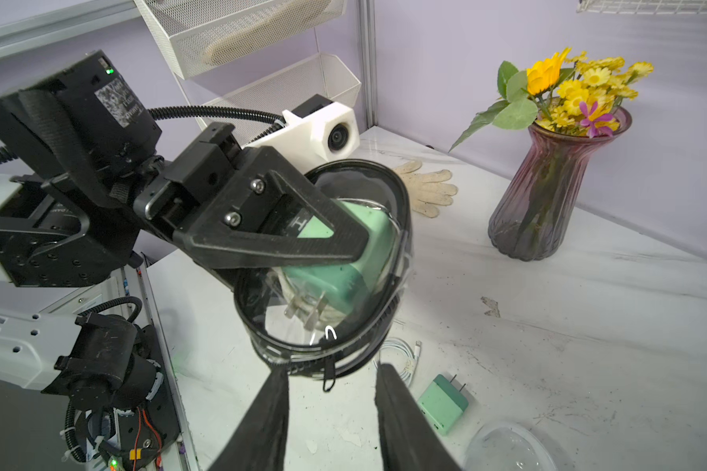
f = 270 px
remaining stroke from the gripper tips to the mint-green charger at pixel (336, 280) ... 2.8 centimeters
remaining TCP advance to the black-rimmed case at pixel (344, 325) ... 1.8 centimeters
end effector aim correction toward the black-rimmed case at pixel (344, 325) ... 0.6 centimeters right, 0.7 centimeters up
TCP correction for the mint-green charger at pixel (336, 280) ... 0.2 centimeters right, 2.0 centimeters up
